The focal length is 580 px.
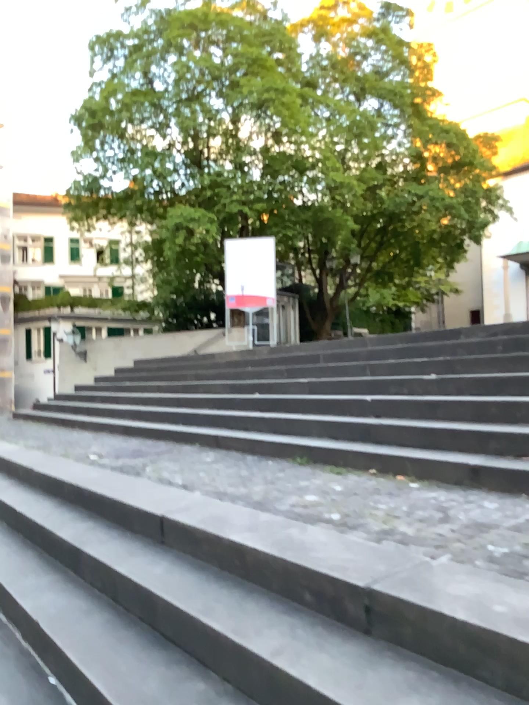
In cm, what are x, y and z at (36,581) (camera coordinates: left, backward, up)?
(102, -262, -106)

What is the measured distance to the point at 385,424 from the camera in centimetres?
422

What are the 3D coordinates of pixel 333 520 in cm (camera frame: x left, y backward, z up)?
(-29, -238, -72)

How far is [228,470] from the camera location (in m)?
3.61

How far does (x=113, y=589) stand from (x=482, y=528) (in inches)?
61.6

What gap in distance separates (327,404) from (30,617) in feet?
9.91

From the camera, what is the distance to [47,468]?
412cm

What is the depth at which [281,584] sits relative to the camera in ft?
6.83

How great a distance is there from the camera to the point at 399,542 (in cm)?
217

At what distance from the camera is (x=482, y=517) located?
8.31 ft

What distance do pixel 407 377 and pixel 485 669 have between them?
3.36 meters

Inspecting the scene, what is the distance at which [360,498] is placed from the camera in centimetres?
294

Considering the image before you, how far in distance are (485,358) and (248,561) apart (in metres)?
2.86

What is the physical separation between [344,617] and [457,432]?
2.13m

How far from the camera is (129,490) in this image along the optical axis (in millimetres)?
3252

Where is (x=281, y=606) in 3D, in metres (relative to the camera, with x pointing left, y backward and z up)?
(-0.06, -2.03, -0.91)

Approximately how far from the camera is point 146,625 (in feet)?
7.59
